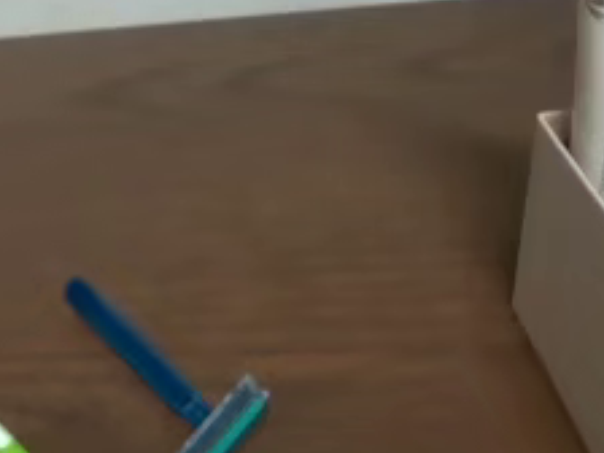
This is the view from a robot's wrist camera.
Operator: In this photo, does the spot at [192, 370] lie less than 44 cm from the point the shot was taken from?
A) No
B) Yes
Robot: B
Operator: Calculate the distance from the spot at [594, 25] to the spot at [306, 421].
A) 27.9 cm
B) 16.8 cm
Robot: B
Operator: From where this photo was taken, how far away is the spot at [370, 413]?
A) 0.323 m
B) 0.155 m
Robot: A
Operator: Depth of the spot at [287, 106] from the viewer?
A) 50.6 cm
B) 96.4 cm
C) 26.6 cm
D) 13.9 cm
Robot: A
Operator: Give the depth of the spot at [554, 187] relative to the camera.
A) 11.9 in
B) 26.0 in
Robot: A
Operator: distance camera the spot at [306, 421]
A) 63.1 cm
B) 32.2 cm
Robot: B
